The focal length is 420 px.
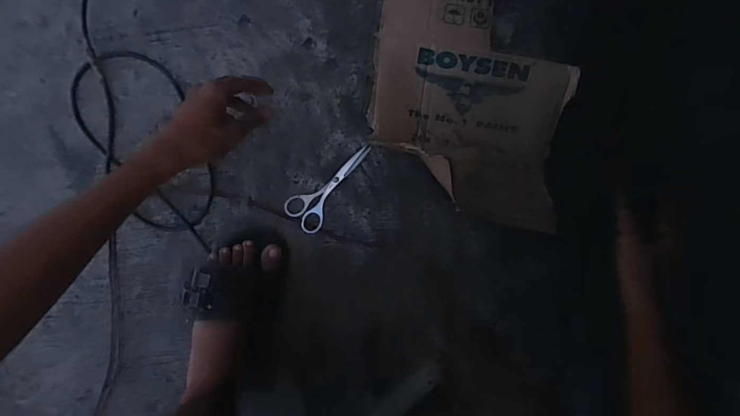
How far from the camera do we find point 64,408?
611mm

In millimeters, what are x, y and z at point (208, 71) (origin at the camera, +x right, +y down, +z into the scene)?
(-226, -192, 581)

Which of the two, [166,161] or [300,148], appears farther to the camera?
[300,148]

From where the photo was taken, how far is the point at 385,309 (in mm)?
625

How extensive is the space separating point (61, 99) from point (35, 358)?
38.3 cm

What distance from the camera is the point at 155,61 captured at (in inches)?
22.70

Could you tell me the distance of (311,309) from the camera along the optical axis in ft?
2.044

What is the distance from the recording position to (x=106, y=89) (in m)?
0.576

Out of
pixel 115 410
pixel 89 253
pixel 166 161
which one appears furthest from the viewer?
pixel 115 410

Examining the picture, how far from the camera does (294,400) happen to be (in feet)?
2.031

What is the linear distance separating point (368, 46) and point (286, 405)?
0.539 meters

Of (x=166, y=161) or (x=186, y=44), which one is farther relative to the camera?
(x=186, y=44)

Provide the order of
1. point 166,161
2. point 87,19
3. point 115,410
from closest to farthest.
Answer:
point 166,161 < point 87,19 < point 115,410

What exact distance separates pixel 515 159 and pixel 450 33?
0.680 ft

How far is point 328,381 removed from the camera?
622 millimetres

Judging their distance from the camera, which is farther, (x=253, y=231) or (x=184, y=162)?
(x=253, y=231)

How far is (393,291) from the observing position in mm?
625

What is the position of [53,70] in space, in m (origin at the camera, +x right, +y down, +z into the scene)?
(-0.444, -0.193, 0.582)

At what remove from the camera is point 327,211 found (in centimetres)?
61.0

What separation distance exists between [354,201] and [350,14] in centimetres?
26.6

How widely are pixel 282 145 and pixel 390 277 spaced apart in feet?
0.826

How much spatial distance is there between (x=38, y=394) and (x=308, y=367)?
0.404 m

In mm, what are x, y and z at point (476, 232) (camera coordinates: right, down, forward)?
(163, 37, 634)
